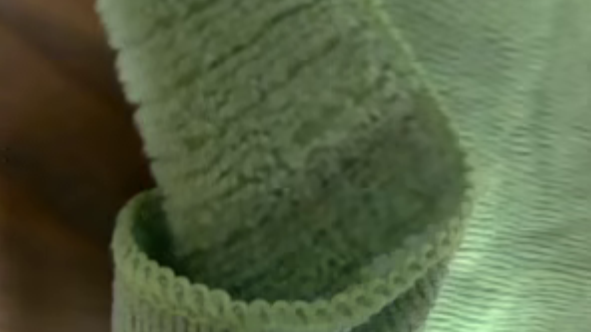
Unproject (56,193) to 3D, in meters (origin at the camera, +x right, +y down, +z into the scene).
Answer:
(-0.038, 0.004, 0.110)

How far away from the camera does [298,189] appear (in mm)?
98

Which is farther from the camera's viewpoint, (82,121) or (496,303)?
(496,303)

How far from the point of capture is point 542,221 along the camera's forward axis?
0.552 feet

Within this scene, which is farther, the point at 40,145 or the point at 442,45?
the point at 442,45

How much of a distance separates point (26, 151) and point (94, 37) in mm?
20

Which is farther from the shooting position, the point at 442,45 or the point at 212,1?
the point at 442,45

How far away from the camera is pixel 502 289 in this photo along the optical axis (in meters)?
0.164

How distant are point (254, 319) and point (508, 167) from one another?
91 millimetres

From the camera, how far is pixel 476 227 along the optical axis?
15.4 cm

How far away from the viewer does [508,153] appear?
6.16 inches

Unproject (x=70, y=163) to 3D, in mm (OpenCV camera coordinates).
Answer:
(-35, -1, 110)

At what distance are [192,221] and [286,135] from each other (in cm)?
2.0

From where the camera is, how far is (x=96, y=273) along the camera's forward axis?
0.117 metres

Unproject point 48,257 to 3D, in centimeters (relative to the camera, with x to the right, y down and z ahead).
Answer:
(-4.0, 1.5, 11.2)

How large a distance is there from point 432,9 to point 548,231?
2.91 inches

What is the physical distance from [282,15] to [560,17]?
0.092 meters

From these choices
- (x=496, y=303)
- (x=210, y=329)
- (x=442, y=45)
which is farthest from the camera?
(x=496, y=303)

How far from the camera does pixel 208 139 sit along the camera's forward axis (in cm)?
9.8

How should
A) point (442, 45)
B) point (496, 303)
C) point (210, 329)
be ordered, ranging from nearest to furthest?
point (210, 329) < point (442, 45) < point (496, 303)

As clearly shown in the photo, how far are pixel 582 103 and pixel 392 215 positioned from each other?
0.307 ft

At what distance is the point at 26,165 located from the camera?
107mm

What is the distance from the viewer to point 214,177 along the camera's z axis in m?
0.099
